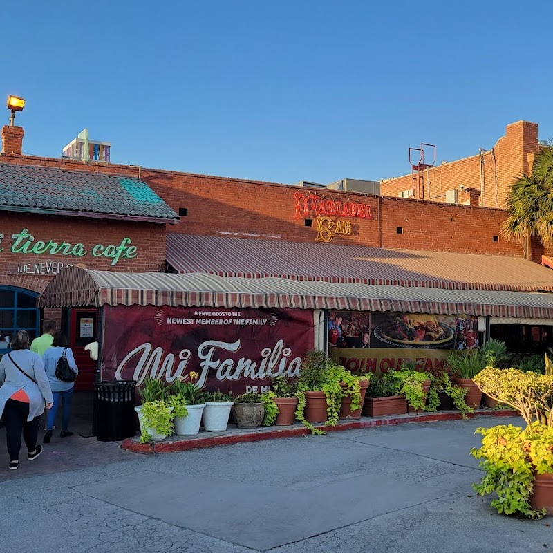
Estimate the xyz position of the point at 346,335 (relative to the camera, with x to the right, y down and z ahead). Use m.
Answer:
(1.58, 1.33, 14.69)

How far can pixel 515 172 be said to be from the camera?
1190 inches

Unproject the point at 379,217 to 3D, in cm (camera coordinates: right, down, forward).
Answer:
(365, -210, 2325)

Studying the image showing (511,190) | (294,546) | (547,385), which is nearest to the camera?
(294,546)

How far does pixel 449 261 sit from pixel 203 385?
1334 cm

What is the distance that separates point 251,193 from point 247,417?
10.9 metres

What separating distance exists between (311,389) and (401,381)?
2361mm

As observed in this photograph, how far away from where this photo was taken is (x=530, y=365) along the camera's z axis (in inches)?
622

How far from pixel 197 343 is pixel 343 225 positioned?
11330 millimetres

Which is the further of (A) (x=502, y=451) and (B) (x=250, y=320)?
(B) (x=250, y=320)

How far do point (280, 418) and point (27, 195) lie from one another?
8379mm

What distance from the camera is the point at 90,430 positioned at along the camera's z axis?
11750 millimetres

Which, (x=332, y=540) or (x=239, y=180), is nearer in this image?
(x=332, y=540)

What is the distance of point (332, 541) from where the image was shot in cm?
577

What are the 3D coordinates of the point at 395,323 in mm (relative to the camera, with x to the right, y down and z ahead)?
(2778, 1110, 15320)

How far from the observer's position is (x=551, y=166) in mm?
22922

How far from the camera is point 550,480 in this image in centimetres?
641

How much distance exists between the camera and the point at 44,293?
15.1m

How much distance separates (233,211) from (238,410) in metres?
10.2

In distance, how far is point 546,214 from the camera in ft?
75.8

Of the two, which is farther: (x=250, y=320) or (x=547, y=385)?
(x=250, y=320)

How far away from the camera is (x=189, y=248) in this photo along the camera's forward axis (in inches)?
719

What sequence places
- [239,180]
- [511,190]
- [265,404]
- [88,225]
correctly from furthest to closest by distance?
[511,190], [239,180], [88,225], [265,404]
